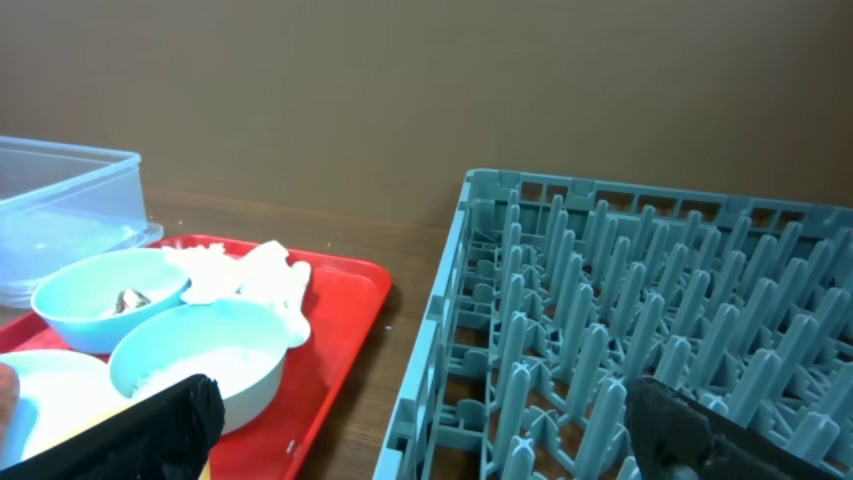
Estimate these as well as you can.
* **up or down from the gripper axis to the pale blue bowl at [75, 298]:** down
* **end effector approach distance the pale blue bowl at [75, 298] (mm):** 254
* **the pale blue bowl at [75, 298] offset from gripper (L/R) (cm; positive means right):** -31.3
